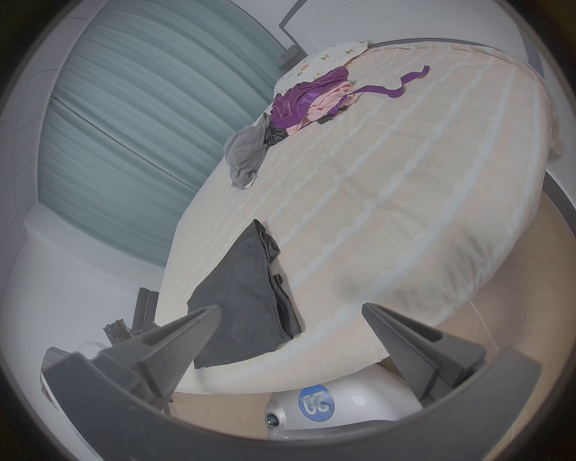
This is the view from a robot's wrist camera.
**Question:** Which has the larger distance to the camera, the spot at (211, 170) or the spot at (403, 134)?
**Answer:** the spot at (211, 170)

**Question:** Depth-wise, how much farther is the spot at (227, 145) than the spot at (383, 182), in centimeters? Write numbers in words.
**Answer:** thirty-two centimetres

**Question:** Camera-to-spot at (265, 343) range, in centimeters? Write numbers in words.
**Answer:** nineteen centimetres

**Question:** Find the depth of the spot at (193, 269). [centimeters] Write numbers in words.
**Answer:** fifty-three centimetres

